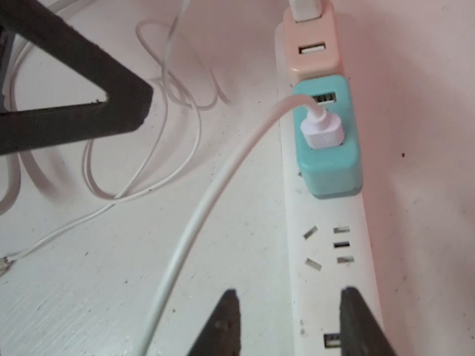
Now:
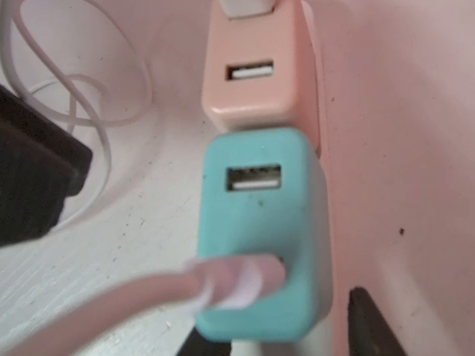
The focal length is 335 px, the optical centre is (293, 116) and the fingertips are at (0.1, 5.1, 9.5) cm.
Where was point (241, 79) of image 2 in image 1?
[307, 53]
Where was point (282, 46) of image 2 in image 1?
[329, 34]
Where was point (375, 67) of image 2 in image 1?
[376, 55]
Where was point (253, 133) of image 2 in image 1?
[317, 78]
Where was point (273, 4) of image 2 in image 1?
[321, 12]
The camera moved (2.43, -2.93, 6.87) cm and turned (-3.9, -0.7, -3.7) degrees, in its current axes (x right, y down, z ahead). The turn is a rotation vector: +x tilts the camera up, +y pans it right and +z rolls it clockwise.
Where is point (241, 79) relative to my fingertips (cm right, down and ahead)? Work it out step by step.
Match in image 1: (307, 53)
Lens distortion: small
Without the rotation = (307, 53) rotated by (3.9, 0.7, 3.7) degrees = (316, 30)
Parallax in x = 316 - 241 = 75 px
Pixels from centre = 316 - 293 = 23 px
Depth = (focal length * move right - pixels from centre * move ahead) / parallax = (335 * 2.43 - 23 * 6.87) / 75 = (814.05 - 158.01) / 75 = 656.04 / 75 = 8.7 cm
Right of the camera = (x - centre x) * depth / focal length = (241 - 293) * 8.7 / 335 = -1.4 cm
Down from the camera = (y - centre y) * depth / focal length = (79 - 116) * 8.7 / 335 = -1.0 cm
Offset = (right, down, depth) - fingertips = (-1.4, -1.0, 8.7) - (0.1, 5.1, 9.5) = (-1.5, -6.1, -0.8) cm
Between the fingers? no
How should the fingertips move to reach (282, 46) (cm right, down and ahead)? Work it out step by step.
Match in image 1: (329, 34)
Lens distortion: small
Without the rotation = (329, 34) rotated by (3.9, 0.7, 3.7) degrees = (340, 12)
Parallax in x = 340 - 282 = 58 px
Pixels from centre = 340 - 293 = 47 px
Depth = (focal length * move right - pixels from centre * move ahead) / parallax = (335 * 2.43 - 47 * 6.87) / 58 = (814.05 - 322.89) / 58 = 491.16 / 58 = 8.5 cm
Right of the camera ≈ -0.3 cm
Down from the camera ≈ -1.6 cm
Offset = (right, down, depth) - fingertips = (-0.3, -1.6, 8.5) - (0.1, 5.1, 9.5) = (-0.4, -6.7, -1.0) cm
Between the fingers? no
